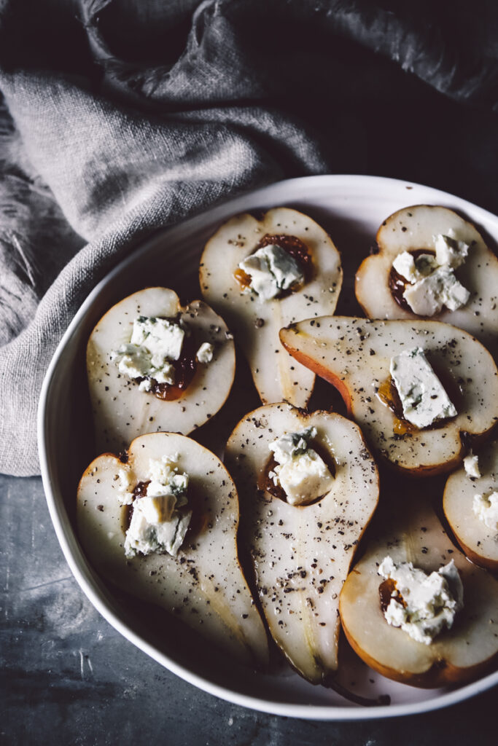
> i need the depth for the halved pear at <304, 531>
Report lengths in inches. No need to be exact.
15 in
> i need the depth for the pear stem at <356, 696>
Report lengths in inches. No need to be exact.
15 in
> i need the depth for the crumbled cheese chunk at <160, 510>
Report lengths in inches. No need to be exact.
14 in
